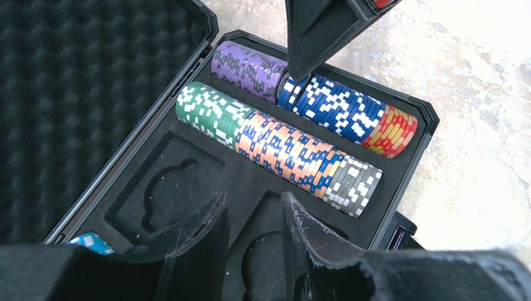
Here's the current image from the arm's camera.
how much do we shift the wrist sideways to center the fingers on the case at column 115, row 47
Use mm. 135 mm to the left
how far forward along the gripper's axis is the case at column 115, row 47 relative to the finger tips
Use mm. 158 mm
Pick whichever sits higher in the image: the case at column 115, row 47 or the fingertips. the case at column 115, row 47
